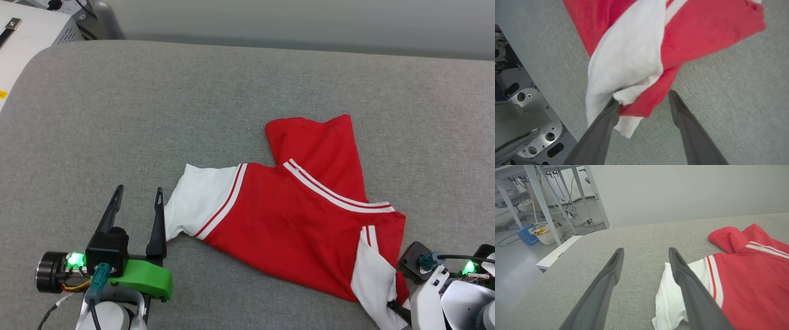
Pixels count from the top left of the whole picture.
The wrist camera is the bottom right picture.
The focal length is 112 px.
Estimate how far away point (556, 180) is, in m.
2.131
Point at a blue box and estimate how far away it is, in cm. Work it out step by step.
Pixel: (526, 235)
Endpoints: (523, 227), (532, 245)
Size in pixels = √((532 - 523)² + (245 - 227)²) = 20 px
Physical size ≈ 21.9 cm
Depth = focal length · physical size / size in pixels = 112 · 21.9 / 20 = 122.6 cm
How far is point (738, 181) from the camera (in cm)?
50.3
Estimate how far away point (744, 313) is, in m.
0.134
